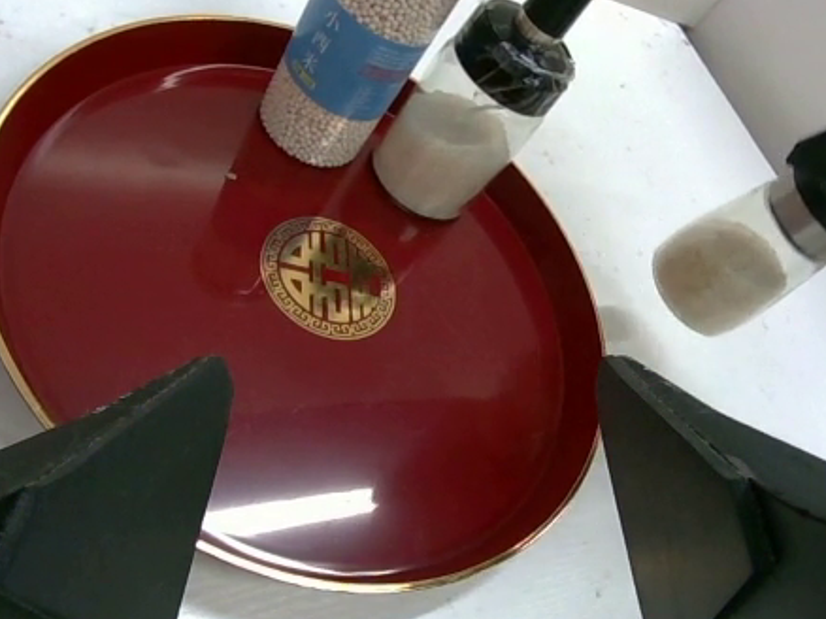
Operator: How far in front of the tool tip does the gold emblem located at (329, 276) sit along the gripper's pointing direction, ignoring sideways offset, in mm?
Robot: 149 mm.
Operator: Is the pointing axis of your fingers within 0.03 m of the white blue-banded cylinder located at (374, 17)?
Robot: No.
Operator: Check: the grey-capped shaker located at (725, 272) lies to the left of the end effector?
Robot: No.
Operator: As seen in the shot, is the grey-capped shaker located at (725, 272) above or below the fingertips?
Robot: Above.
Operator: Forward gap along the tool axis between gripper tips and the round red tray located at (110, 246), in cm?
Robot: 13 cm.
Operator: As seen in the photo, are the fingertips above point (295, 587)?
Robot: Yes.
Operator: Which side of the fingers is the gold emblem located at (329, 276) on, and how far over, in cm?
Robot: 5 cm to the left.
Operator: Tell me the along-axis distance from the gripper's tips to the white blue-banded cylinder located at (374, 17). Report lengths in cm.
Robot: 21 cm.
